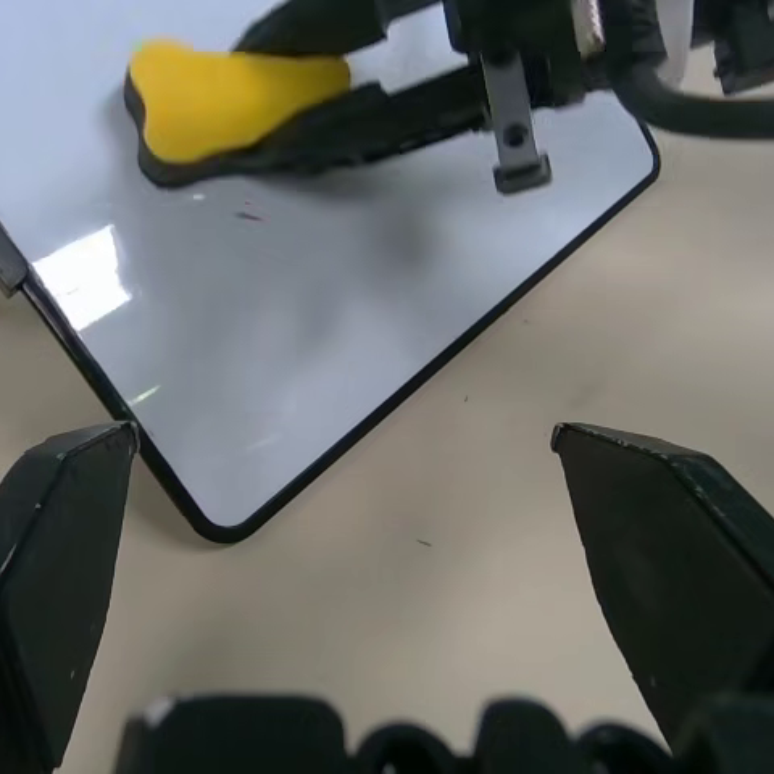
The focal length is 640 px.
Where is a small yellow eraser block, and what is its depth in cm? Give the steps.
Location: (208, 104)
Edge pixels: (232, 151), (241, 53)
Size in the image = √((241 - 232)² + (151 - 53)²) = 98 px
True size ≈ 2.9 cm
Distance = focal length × true size / size in the image = 640 × 2.9 / 98 = 18.9 cm
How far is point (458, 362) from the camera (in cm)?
22.9
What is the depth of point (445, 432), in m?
0.213
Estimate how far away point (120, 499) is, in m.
0.098
